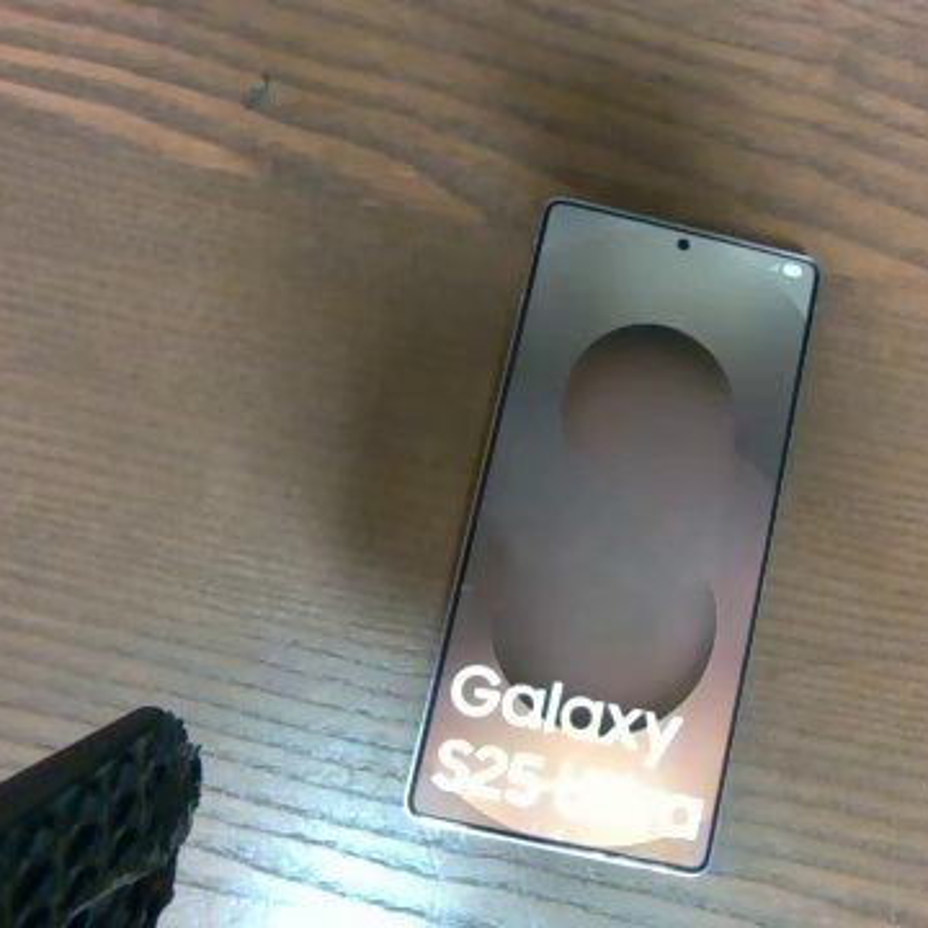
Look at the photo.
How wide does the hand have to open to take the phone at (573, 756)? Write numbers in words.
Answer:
eight centimetres
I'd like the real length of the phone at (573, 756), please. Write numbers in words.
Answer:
sixteen centimetres
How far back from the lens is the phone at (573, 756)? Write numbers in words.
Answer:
twenty-one centimetres
